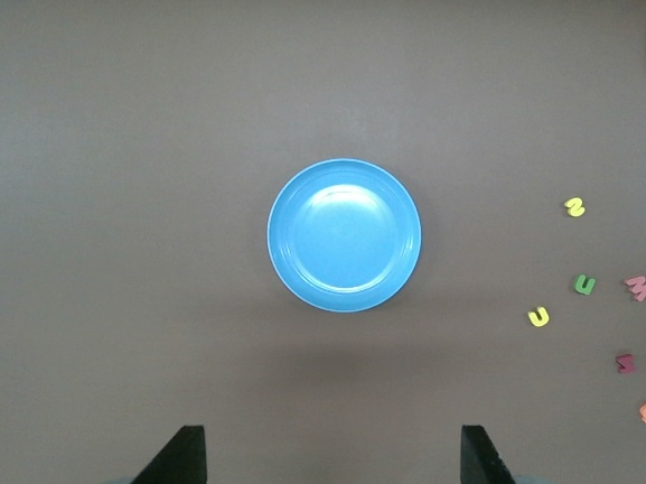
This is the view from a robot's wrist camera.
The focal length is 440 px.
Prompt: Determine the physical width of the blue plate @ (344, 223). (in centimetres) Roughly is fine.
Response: Around 20 centimetres across.

